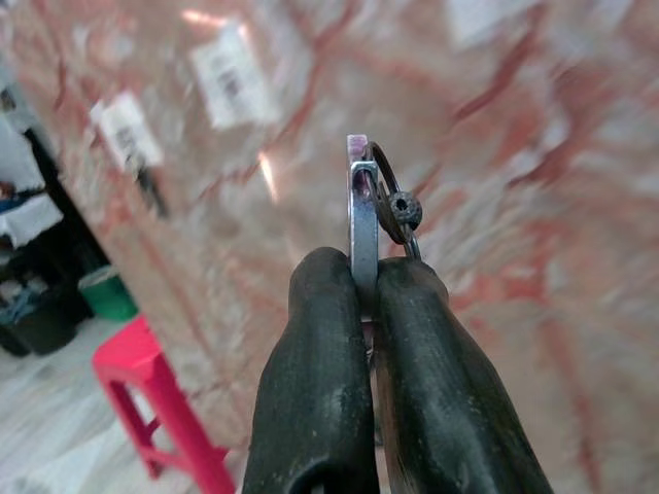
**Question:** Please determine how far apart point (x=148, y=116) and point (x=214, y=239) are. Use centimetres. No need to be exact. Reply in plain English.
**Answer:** The distance of point (x=148, y=116) from point (x=214, y=239) is about 19 cm.

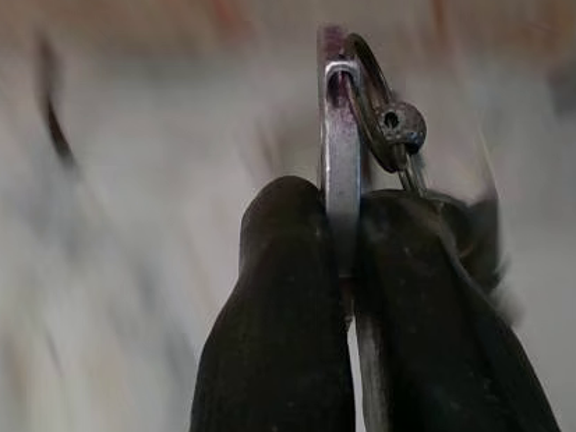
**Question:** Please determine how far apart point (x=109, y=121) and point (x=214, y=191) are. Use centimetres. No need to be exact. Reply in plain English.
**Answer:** The distance of point (x=109, y=121) from point (x=214, y=191) is about 23 cm.

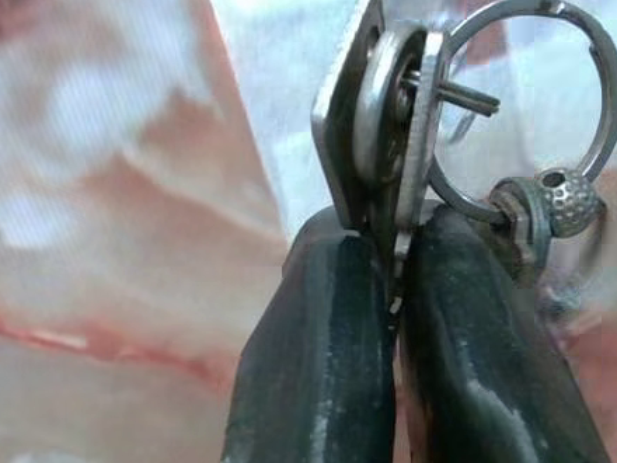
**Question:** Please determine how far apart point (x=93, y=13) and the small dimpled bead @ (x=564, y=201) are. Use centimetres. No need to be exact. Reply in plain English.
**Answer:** The distance of point (x=93, y=13) from the small dimpled bead @ (x=564, y=201) is about 11 cm.

